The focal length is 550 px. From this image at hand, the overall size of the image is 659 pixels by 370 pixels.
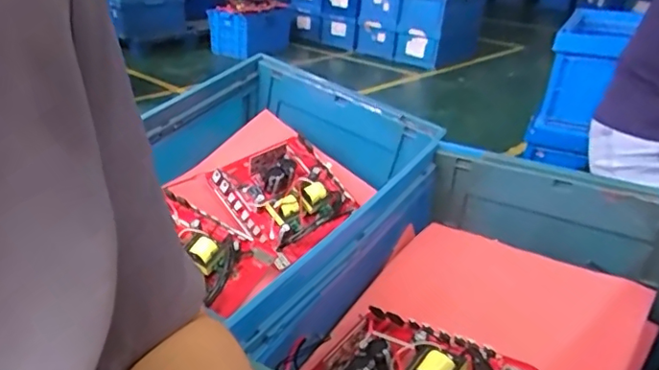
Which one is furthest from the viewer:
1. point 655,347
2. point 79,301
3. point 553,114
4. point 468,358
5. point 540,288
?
point 553,114

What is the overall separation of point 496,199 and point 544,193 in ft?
0.21

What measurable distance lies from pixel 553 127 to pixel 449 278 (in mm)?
786

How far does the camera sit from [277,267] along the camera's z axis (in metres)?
0.77

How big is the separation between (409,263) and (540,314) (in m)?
0.20

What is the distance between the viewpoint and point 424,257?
0.87 metres

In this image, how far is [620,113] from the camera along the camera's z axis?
1.11 metres

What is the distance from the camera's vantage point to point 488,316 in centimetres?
84.7

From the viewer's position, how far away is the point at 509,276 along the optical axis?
0.80 meters

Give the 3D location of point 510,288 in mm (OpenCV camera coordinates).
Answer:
(252, 149, 807)

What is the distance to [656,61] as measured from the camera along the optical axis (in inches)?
40.31

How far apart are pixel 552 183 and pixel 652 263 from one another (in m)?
0.15

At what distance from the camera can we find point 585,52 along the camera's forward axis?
56.10 inches

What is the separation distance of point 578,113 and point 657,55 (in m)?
0.41

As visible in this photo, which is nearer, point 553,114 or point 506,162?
point 506,162

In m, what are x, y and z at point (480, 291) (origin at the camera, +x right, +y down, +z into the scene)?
(0.220, 0.162, 0.841)

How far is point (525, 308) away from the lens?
0.81 meters

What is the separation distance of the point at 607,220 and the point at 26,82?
74.0cm

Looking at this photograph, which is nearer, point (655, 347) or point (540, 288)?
point (655, 347)

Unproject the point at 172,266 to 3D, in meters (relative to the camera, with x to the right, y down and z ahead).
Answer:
(-0.086, 0.045, 0.289)

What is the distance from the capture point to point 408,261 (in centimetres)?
89.2

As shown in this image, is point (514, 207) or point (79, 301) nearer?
point (79, 301)

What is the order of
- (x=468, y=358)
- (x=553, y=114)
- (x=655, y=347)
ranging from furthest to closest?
(x=553, y=114), (x=655, y=347), (x=468, y=358)
